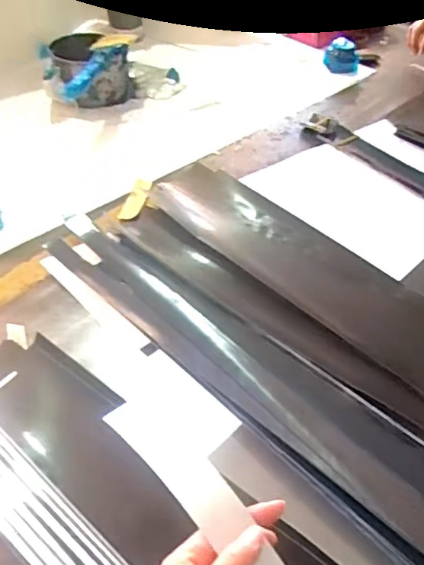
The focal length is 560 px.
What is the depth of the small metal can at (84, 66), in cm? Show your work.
Endpoints: (45, 79), (132, 80)
Physical size ≈ 16.0 cm
Size in the image = √((132 − 45)² + (80 − 79)²) = 87 px
Depth = focal length × physical size ÷ size in the image = 560 × 16.0 ÷ 87 = 103.0 cm
